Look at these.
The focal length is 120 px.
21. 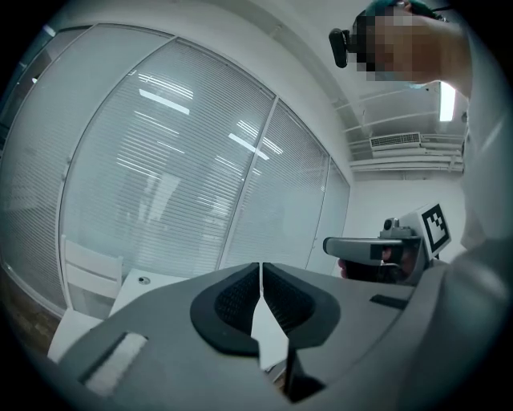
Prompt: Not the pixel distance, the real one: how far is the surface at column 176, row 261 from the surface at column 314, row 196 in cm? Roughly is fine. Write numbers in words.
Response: One hundred forty centimetres

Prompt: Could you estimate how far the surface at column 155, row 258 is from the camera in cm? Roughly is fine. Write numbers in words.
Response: Fifty-four centimetres

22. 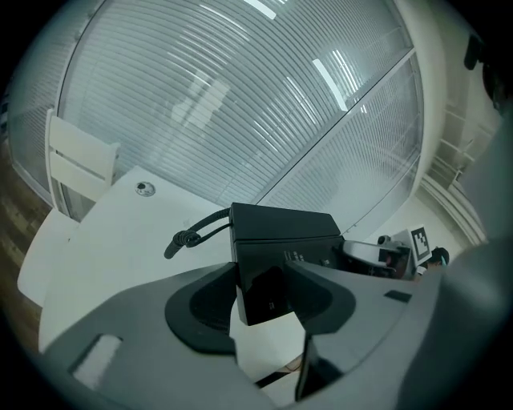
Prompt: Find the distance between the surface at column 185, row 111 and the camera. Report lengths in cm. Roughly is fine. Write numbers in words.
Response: Twenty-nine centimetres

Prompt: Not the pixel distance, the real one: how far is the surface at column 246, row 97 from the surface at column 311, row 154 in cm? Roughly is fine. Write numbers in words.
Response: Thirty-three centimetres

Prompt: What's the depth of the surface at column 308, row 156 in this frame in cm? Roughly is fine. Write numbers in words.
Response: Forty-seven centimetres

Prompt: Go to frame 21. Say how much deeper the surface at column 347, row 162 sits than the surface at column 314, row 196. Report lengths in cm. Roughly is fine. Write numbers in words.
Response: Fifty-eight centimetres

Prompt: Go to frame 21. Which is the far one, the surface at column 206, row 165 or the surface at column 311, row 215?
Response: The surface at column 311, row 215

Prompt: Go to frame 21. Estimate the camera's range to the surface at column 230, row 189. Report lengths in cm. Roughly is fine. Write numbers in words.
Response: Seventy-eight centimetres

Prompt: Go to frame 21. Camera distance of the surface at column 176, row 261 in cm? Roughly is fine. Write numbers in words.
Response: Sixty-one centimetres

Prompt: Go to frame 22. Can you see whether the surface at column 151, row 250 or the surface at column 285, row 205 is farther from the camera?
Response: The surface at column 285, row 205

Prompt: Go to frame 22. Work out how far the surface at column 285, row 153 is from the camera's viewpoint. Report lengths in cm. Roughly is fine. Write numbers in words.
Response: Forty-six centimetres

